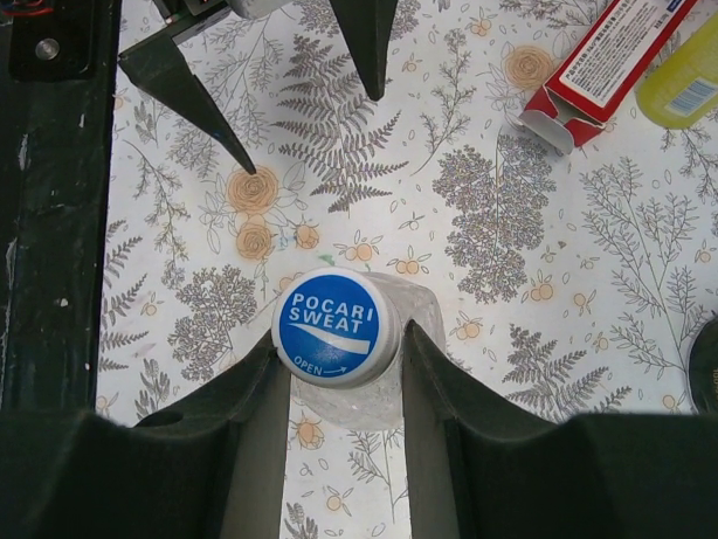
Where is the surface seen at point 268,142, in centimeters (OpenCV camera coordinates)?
(-7.1, -9.9, 35.7)

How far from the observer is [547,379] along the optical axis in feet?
1.032

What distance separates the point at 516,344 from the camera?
0.320 m

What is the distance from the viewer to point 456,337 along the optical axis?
1.058 ft

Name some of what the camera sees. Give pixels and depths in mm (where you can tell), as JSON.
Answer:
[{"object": "blue bottle cap", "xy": [336, 326], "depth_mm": 108}, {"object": "clear upright bottle", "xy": [421, 318]}]

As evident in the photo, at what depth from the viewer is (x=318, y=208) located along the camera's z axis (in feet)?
1.131

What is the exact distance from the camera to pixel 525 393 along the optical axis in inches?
12.33

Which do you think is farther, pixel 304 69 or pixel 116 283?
pixel 304 69

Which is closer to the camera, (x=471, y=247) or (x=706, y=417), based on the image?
(x=706, y=417)

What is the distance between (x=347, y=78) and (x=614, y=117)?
0.208m

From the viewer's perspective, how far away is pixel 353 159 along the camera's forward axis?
35.2 centimetres

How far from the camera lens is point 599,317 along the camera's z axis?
0.322m

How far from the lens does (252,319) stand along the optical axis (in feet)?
1.080

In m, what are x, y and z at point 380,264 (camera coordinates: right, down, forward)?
(0.016, -0.003, 0.334)

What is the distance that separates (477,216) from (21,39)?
0.402 metres

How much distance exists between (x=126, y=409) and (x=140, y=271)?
0.326ft

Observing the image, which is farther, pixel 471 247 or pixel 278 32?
pixel 278 32

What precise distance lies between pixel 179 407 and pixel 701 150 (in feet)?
1.340
